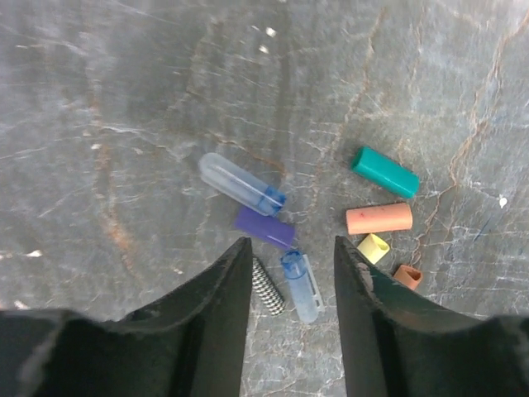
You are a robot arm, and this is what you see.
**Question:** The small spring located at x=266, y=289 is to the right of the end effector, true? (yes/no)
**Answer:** no

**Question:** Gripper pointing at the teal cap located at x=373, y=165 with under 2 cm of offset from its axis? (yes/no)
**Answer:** no

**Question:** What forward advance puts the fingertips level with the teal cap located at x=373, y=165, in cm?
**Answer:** approx. 3.2 cm

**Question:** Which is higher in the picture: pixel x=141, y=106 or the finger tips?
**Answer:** pixel x=141, y=106

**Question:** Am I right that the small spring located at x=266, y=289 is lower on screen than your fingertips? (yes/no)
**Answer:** yes

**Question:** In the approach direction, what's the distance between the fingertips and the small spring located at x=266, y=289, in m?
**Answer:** approx. 0.007 m

